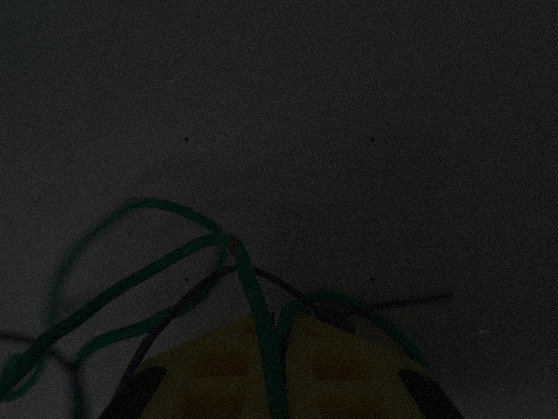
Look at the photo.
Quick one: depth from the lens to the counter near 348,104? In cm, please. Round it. About 9 cm from the camera.
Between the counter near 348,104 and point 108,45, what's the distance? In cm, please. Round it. ~8 cm
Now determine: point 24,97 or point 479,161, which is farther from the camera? Point 24,97.
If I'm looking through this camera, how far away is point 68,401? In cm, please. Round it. I'd say 14 cm.
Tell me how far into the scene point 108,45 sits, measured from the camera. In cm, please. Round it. Estimated at 11 cm.
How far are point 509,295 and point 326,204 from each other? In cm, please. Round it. Around 5 cm, point to point.
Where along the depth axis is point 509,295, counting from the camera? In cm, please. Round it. Approximately 9 cm.
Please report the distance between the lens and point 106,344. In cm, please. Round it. 13 cm.
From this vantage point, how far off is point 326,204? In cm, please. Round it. Approximately 10 cm.
